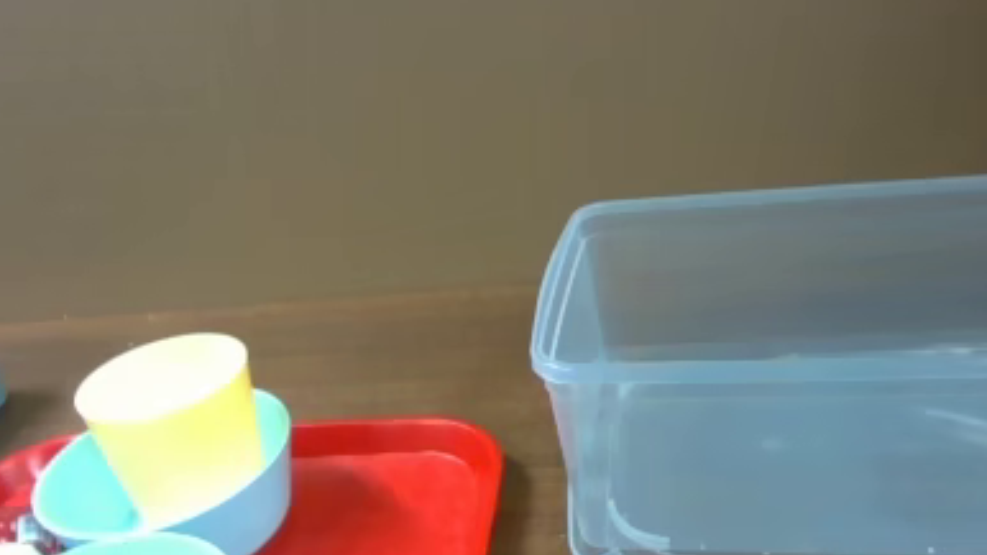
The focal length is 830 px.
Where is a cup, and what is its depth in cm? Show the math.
Location: (167, 400)
Edges: (105, 459), (251, 386)
Size in pixels = √((251 - 105)² + (459 - 386)²) = 163 px
True size ≈ 6.8 cm
Distance from the camera = focal length × true size / size in pixels = 830 × 6.8 / 163 = 34.6 cm
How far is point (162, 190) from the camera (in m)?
0.637
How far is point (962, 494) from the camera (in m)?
0.307
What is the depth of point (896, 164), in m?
0.562
